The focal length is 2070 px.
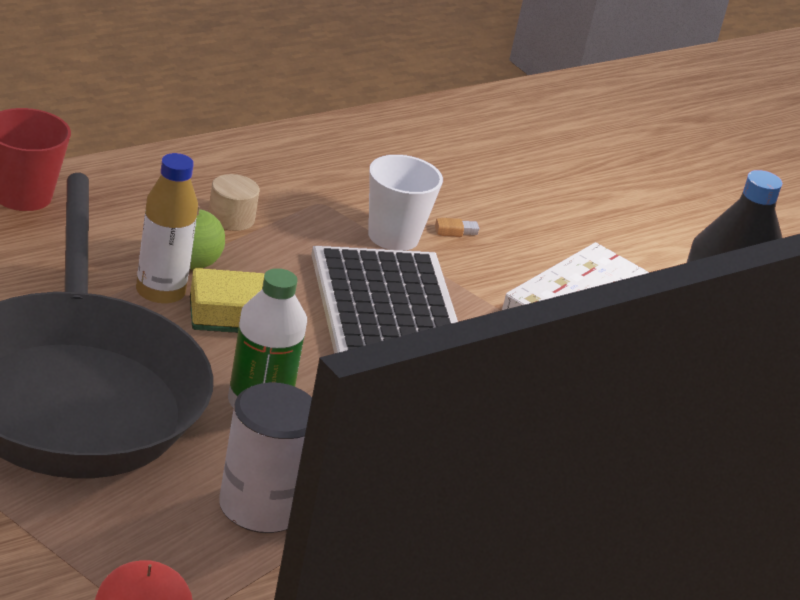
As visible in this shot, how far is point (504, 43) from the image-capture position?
4.032m

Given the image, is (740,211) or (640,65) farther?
(640,65)

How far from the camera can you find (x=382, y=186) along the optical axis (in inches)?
83.12

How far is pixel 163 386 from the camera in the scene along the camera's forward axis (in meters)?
1.888

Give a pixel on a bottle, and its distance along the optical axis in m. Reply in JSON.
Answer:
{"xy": [168, 232], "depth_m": 1.959}

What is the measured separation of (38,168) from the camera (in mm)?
2064

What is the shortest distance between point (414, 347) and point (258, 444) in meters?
0.564

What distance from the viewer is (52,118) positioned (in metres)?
2.110

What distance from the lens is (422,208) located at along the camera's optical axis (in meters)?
2.127

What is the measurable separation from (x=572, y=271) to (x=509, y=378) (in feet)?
3.062

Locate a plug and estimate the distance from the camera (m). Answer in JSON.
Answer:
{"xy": [455, 227], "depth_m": 2.194}

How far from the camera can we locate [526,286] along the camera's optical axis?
2.090m

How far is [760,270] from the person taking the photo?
129.6cm

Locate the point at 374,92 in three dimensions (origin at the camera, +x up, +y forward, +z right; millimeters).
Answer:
(379, 3771, -47)

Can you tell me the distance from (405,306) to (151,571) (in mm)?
540

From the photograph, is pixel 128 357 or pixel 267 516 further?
pixel 128 357

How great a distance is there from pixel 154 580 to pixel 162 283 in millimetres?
478

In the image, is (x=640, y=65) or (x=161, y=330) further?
(x=640, y=65)

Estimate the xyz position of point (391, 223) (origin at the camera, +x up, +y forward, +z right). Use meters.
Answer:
(0.079, 2.134, -0.009)
